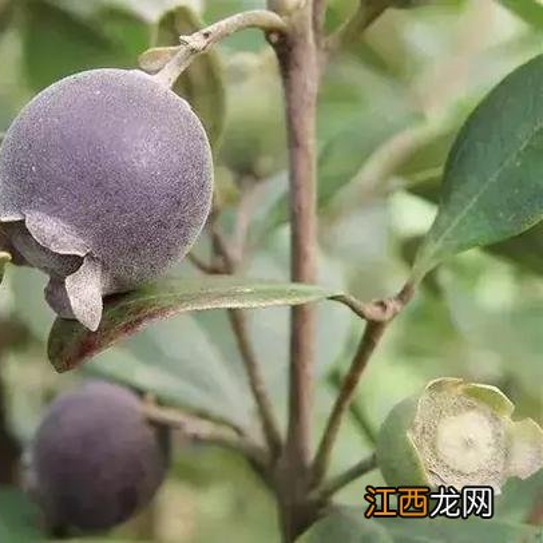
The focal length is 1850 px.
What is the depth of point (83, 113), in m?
0.104
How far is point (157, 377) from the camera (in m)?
0.160
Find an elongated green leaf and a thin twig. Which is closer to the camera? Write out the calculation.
Elongated green leaf: pixel (165, 306), depth ≈ 10.9 cm
Thin twig: pixel (248, 345), depth ≈ 13.9 cm
Depths: 10.9 < 13.9
Closer to the camera: elongated green leaf
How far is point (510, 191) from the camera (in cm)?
12.5
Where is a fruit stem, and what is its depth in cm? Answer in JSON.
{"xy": [215, 36], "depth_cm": 11.2}
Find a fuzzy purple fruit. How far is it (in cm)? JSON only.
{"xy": [99, 187], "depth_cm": 10.3}
